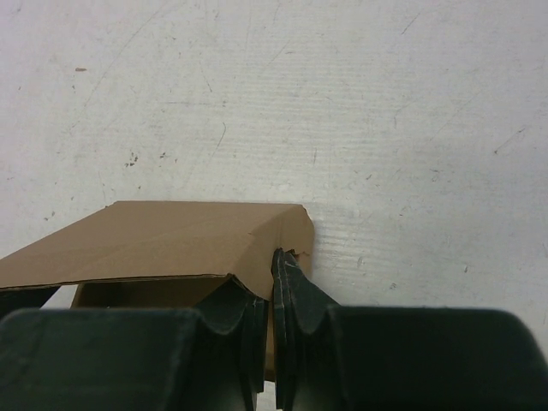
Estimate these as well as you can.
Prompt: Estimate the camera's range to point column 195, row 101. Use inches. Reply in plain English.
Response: From the viewpoint of this photo, point column 195, row 101 is 9.8 inches away.

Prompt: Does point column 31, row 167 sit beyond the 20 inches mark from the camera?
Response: No

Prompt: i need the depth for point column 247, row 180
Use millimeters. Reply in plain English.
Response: From the lens, point column 247, row 180 is about 221 millimeters away.

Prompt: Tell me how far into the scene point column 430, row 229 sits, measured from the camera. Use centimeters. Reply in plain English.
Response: Looking through the camera, point column 430, row 229 is about 18.5 centimeters away.

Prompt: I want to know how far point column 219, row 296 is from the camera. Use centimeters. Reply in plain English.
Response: The depth of point column 219, row 296 is 9.1 centimeters.

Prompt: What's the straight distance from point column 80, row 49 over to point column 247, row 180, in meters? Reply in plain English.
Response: From point column 80, row 49 to point column 247, row 180 it is 0.210 meters.

